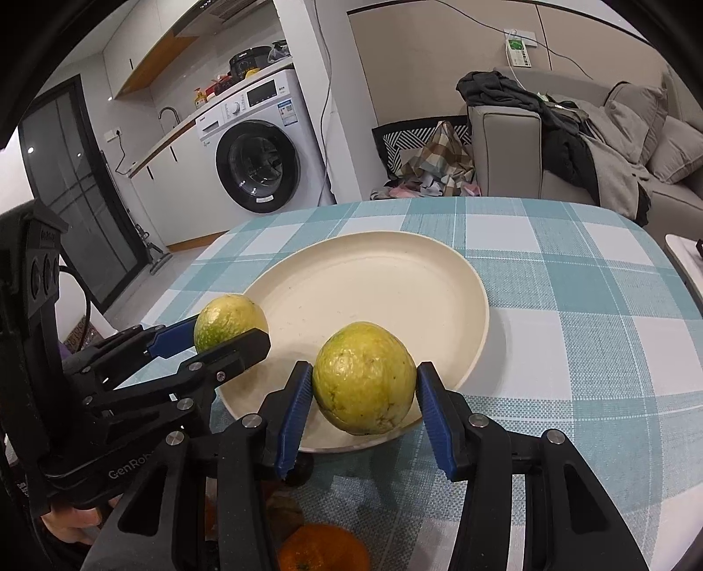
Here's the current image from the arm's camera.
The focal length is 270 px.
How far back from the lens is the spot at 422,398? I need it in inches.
4.1

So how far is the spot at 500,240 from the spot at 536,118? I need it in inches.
25.0

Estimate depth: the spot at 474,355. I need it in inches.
5.1

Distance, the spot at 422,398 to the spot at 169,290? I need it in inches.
16.4

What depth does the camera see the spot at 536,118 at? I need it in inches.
19.8

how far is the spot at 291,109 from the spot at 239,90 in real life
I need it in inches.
12.5

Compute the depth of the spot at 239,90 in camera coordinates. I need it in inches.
32.1

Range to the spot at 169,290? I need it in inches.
13.7

